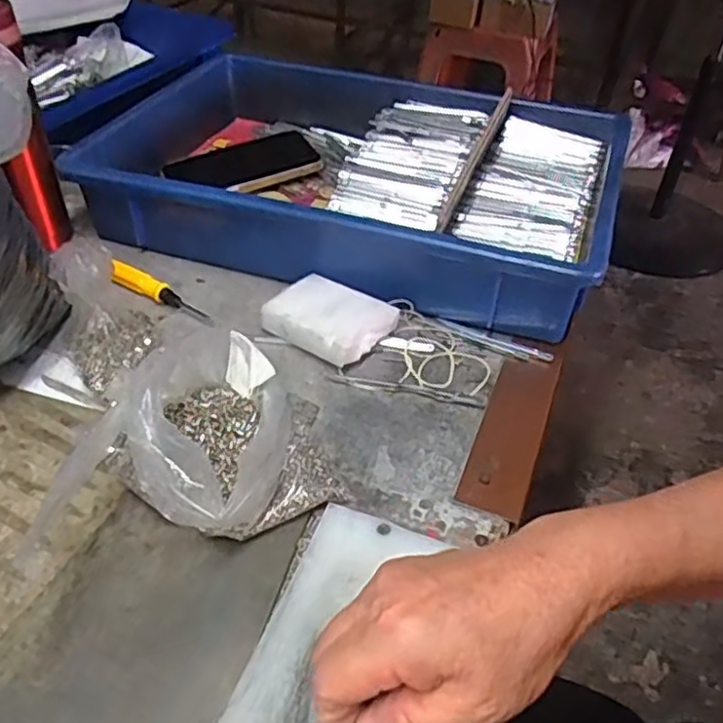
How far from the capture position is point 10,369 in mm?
462

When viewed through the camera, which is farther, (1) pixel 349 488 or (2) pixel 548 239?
(2) pixel 548 239

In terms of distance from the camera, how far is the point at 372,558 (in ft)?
1.181

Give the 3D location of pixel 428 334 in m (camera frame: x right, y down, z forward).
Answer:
(0.049, -0.020, 0.508)

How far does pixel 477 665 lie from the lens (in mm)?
239

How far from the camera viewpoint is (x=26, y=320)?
1.431 ft

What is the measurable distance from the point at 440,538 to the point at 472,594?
0.425 ft

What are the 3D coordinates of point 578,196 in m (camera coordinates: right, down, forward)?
(0.177, -0.135, 0.561)

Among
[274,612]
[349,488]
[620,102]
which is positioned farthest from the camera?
[620,102]

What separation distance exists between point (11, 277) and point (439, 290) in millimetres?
282

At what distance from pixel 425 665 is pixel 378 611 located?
0.024m

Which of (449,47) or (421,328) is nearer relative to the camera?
(421,328)

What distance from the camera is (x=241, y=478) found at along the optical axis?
1.178ft

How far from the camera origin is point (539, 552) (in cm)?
26.7

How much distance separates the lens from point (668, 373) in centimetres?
139.1

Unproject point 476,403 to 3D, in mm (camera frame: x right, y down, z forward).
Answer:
(77, 28, 455)

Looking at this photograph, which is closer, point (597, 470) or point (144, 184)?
point (144, 184)

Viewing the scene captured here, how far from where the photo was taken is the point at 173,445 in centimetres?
35.9

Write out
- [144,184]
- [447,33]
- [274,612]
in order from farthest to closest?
[447,33] > [144,184] > [274,612]

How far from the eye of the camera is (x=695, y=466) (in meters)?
1.234

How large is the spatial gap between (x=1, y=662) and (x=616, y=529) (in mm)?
285

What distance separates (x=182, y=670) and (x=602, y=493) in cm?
98.7

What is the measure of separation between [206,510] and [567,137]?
1.589ft
